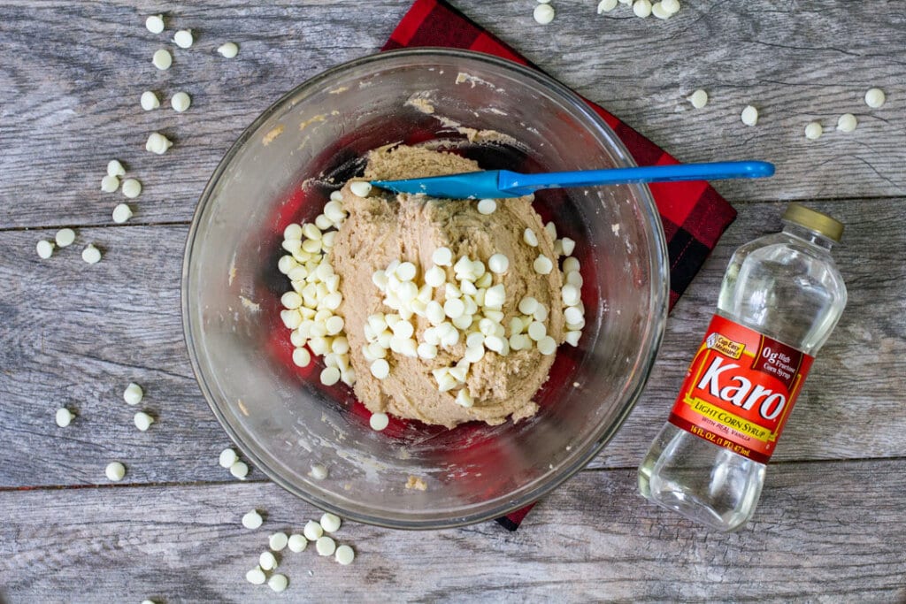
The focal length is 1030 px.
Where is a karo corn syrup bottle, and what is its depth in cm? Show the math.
Position in the image: (748, 374)
Edges: (685, 516), (818, 214)
Span in pixels = sqrt((818 - 685)**2 + (516 - 214)**2) = 330 px
Physical span ~ 19.5 cm
Distance = focal length * physical span / span in pixels = 1030 * 19.5 / 330 = 60.9 cm
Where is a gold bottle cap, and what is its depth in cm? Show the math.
Position in the image: (814, 221)
Edges: (786, 209), (842, 233)
Span in pixels = sqrt((842 - 786)**2 + (233 - 209)**2) = 61 px
Physical span ~ 3.4 cm
Distance = focal length * physical span / span in pixels = 1030 * 3.4 / 61 = 57.4 cm
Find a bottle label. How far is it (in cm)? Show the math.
Position in the image: (740, 388)
Edges: (715, 443), (763, 336)
Span in pixels = sqrt((763 - 715)**2 + (443 - 336)**2) = 117 px
Physical span ~ 6.6 cm
Distance = focal length * physical span / span in pixels = 1030 * 6.6 / 117 = 58.1 cm
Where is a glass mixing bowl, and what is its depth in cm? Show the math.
Position in the image: (298, 194)
Edges: (272, 477), (570, 92)
Span in pixels = sqrt((570 - 272)**2 + (477 - 92)**2) = 487 px
Physical span ~ 27.9 cm
Distance = focal length * physical span / span in pixels = 1030 * 27.9 / 487 = 59.0 cm
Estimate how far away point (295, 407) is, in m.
0.604
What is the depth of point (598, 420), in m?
0.585
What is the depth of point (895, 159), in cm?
63.3
